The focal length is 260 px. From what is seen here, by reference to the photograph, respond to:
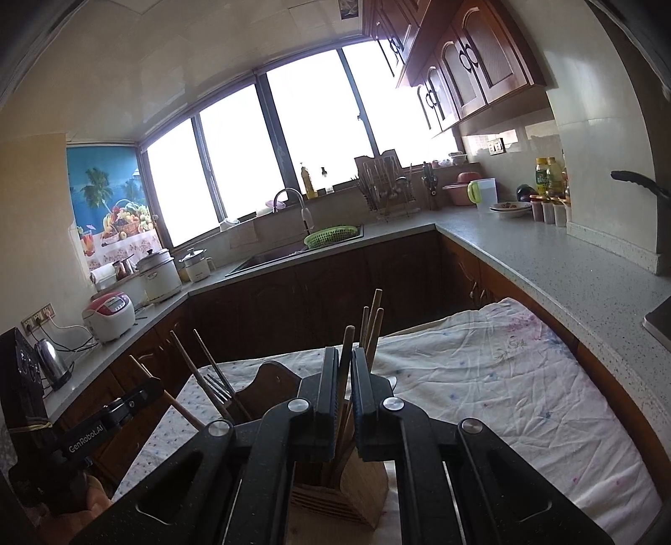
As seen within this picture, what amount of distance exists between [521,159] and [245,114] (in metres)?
1.799

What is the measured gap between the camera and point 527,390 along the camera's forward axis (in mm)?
249

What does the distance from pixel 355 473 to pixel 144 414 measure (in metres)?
1.166

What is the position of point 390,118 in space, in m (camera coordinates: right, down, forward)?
(0.335, -1.141, 1.453)

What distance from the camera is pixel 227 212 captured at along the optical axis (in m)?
1.776

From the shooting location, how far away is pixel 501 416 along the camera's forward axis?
0.769 ft

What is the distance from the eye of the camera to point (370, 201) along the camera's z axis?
135.8 cm

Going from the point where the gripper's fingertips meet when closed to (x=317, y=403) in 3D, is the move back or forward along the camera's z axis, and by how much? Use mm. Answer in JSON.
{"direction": "back", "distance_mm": 49}

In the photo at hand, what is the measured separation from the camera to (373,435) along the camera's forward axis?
0.069 meters

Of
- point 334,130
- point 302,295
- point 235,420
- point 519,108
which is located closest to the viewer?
point 235,420

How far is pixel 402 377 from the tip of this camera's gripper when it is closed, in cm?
26.5

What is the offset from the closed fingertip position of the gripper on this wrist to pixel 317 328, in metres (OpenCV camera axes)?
(-0.115, 0.172, 1.142)

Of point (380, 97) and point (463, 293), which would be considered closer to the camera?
point (463, 293)

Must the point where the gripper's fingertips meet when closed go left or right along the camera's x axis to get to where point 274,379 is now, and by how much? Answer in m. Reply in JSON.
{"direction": "left", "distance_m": 0.054}

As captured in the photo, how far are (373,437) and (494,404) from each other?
0.914ft

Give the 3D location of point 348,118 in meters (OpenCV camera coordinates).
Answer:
(0.055, -1.146, 1.482)

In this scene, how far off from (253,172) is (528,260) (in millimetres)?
1760

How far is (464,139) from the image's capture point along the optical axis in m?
1.418

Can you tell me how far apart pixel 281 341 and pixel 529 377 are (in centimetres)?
120.5

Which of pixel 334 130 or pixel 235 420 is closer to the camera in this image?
pixel 235 420

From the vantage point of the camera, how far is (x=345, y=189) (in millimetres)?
1509

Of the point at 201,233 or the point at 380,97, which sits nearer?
the point at 380,97

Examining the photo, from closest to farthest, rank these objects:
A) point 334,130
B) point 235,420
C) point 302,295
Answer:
1. point 235,420
2. point 302,295
3. point 334,130

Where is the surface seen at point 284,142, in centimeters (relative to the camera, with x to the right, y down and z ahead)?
(-38.2, -99.2, 155.1)

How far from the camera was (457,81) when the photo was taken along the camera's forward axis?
750 millimetres

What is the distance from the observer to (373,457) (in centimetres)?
6.5

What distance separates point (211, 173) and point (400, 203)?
4.631 feet
